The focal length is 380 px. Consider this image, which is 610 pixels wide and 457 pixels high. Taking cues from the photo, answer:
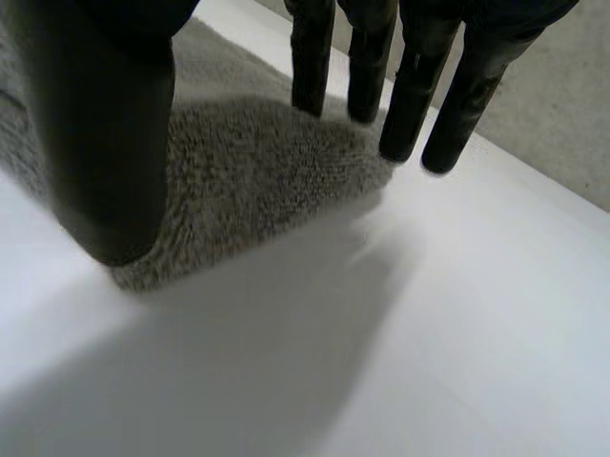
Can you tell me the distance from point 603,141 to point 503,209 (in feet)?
0.825

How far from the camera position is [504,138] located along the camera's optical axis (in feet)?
1.909

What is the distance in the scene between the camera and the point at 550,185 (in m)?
0.537

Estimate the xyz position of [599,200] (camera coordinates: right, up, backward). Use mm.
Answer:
(434, 37, -543)

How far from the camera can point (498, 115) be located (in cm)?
57.7

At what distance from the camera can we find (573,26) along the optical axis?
499mm

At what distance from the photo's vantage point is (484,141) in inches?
22.76

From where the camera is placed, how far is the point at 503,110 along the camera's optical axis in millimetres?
571

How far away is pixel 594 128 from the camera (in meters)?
0.520

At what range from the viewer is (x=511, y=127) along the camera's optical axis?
572 mm

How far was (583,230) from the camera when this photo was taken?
452 millimetres

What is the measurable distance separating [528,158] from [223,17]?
51.3 centimetres

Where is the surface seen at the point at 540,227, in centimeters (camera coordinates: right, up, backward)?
(26.6, -0.2, -41.4)

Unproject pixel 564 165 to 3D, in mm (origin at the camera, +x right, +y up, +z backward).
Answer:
(390, 90, -552)

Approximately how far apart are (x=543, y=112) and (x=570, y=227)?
19.9cm
